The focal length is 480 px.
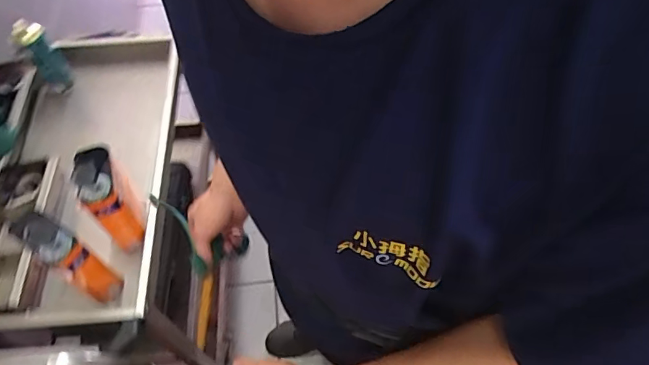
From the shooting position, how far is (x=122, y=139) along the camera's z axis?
1156 mm

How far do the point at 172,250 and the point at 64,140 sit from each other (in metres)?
0.350

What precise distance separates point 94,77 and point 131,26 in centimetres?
138.4

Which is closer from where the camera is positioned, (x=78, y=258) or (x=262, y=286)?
(x=78, y=258)

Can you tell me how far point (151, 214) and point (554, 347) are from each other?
78.1 cm

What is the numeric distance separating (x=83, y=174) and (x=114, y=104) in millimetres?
462

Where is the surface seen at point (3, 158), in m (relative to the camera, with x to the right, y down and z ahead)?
(-0.675, -0.050, 1.004)

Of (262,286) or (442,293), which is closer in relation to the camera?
(442,293)

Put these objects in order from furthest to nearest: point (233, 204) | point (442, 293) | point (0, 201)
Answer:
point (0, 201) → point (233, 204) → point (442, 293)

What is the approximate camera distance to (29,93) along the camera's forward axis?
1.107 meters

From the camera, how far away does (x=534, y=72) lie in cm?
19.7

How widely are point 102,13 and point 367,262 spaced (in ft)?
7.027

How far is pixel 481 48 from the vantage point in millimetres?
202

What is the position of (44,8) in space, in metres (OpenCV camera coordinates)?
(-0.937, -0.579, 1.597)

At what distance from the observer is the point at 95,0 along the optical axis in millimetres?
2005

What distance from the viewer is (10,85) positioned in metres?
1.136

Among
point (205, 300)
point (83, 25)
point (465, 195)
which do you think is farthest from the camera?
point (83, 25)

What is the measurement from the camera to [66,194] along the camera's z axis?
0.997m

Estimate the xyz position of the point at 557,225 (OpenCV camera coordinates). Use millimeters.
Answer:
(110, 20, 226)

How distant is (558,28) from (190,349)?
3.641 ft

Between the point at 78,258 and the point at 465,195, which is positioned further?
the point at 78,258

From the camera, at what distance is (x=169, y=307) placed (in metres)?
1.093

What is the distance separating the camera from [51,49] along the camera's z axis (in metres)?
1.081
